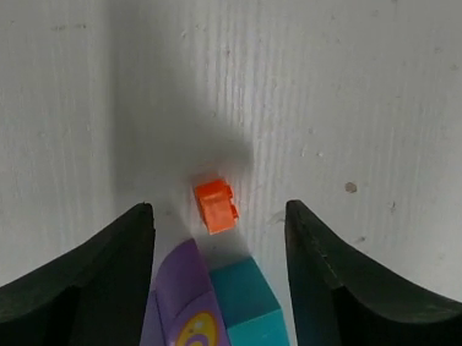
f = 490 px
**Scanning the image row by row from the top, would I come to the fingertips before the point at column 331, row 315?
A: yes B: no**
A: yes

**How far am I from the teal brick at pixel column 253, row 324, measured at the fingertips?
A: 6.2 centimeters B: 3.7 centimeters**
B: 3.7 centimeters

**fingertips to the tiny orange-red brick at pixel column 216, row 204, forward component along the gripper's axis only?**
1.0 centimeters.

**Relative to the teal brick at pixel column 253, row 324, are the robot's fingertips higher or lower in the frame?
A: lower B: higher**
B: higher

